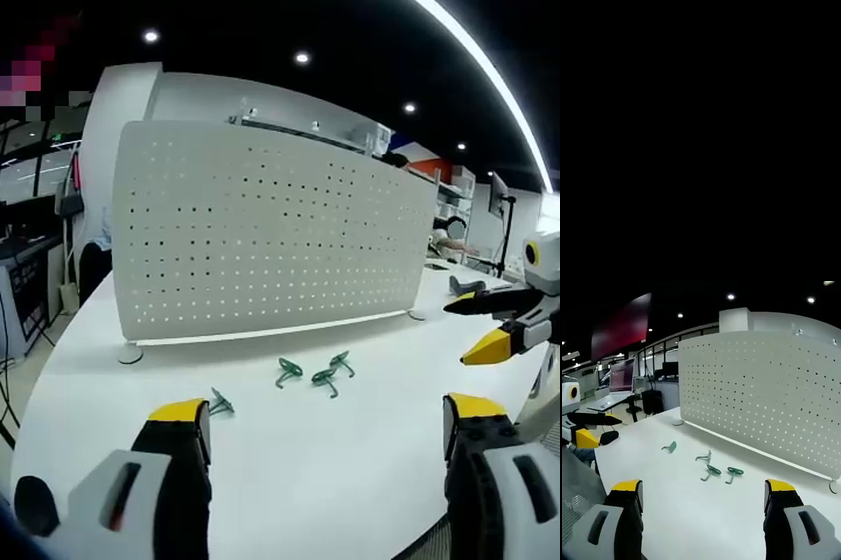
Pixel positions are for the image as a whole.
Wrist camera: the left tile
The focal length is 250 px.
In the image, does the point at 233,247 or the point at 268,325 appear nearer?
the point at 233,247

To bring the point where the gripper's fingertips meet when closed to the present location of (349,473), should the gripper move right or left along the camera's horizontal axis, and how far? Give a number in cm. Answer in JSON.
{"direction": "right", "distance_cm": 4.4}

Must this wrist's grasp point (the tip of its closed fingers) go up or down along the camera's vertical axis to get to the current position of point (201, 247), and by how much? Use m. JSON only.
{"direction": "up", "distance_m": 0.104}

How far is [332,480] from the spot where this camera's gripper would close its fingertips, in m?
0.164

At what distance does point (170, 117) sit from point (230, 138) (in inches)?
102.88

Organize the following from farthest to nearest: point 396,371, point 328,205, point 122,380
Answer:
1. point 328,205
2. point 396,371
3. point 122,380

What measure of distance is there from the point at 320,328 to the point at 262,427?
289mm

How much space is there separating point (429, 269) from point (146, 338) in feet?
4.738

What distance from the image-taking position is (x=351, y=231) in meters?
0.476

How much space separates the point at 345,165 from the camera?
1.391ft

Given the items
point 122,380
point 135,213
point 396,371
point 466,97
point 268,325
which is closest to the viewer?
point 122,380

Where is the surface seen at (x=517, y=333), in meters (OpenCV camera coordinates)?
(0.205, 0.048, 0.137)

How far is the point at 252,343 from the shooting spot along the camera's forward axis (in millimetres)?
442

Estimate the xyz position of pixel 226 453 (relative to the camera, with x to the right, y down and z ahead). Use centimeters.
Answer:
(-6.7, 18.4, 21.5)

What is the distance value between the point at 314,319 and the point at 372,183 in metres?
0.311

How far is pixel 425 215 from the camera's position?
0.544 meters

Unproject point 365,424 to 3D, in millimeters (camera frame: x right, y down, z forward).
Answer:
(102, 184, 260)

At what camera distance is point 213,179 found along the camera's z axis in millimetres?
355

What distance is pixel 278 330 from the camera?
1.625 ft

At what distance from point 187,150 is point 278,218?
19.5 cm

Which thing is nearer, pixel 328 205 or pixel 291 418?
pixel 291 418

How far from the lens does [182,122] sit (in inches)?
11.97

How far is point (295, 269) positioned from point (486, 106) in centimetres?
378.8

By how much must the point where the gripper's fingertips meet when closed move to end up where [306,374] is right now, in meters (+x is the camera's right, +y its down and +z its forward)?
(0.019, 0.094, 0.244)

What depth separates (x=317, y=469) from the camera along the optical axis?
0.653 ft

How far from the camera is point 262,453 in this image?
219mm

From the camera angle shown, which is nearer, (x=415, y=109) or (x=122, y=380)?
(x=122, y=380)
